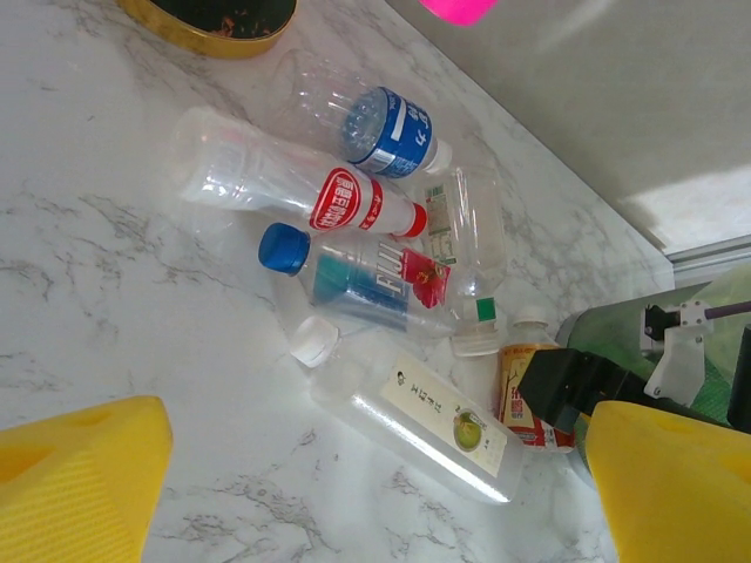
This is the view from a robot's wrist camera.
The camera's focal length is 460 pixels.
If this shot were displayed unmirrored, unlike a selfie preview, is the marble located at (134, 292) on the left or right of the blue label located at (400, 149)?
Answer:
left
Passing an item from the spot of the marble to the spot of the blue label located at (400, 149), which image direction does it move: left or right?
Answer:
right
